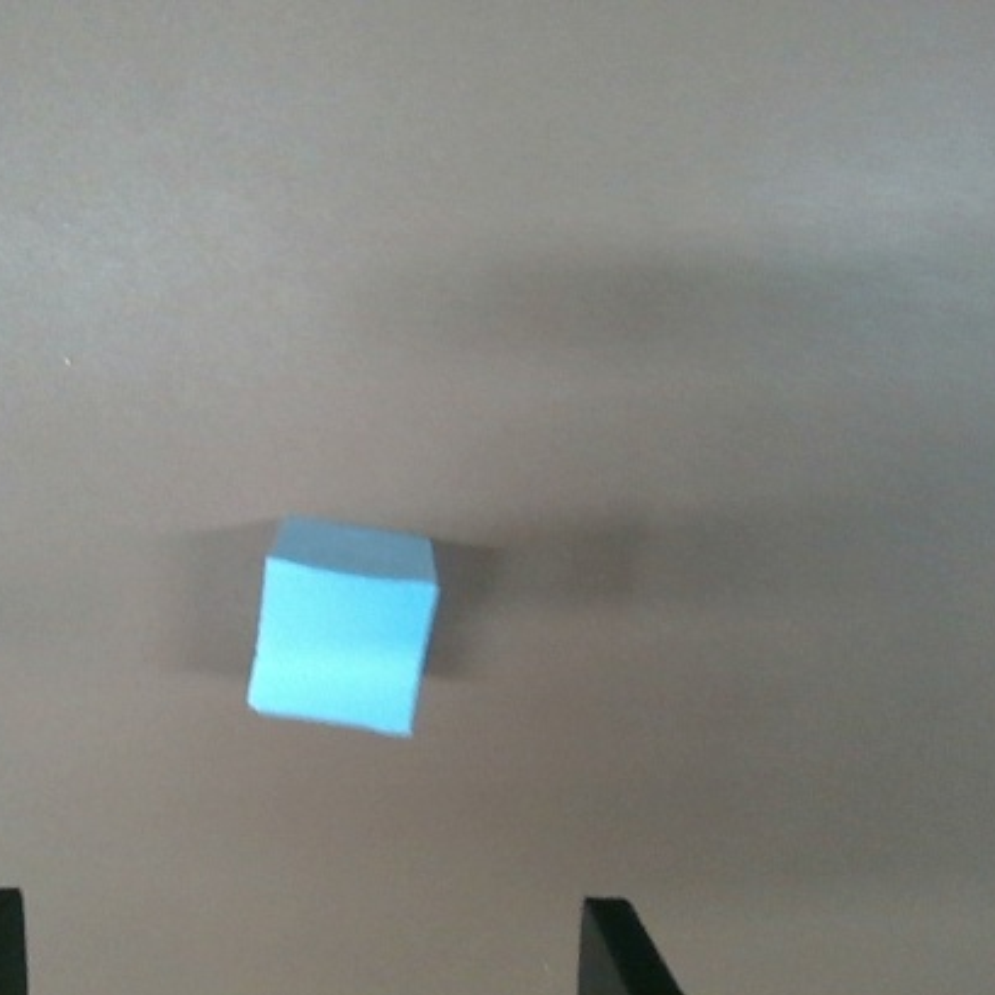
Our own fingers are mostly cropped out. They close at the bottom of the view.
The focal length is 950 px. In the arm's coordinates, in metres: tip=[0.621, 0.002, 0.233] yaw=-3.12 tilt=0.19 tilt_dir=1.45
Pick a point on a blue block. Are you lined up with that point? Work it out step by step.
Blue block: at (346, 614)
Where the gripper would land: (346, 633)
Error right in the image: about 0.000 m
Error up in the image: about 0.007 m
Image right, in the arm's axes = (cos(yaw), sin(yaw)) = (cos(-3.12), sin(-3.12)) = (-1.000, -0.022)
Image up, in the arm's axes = (-sin(yaw), cos(yaw)) = (0.022, -1.000)
Move = error right * image right + error up * image up = 0.000 * (-1.000, -0.022) + 0.007 * (0.022, -1.000) = (0.000, -0.007) m
Target = tip + move = (0.621, 0.002) + (0.000, -0.007) = (0.621, -0.005) m
Distance to move = sqrt(0.000^2 + (-0.007)^2) = 0.007 m
Lined up (within 0.02 m)? 0.007 < 0.02, so yes
